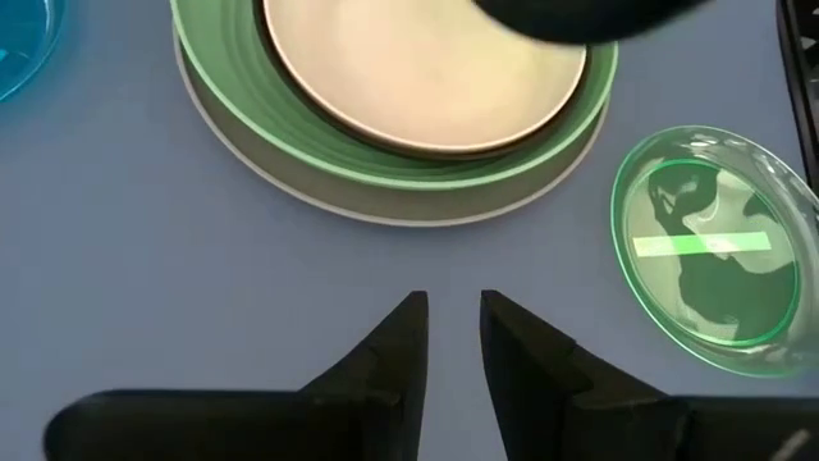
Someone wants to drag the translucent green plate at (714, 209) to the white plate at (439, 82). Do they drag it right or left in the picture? Left.
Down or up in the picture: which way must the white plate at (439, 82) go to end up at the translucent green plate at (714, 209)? Down.
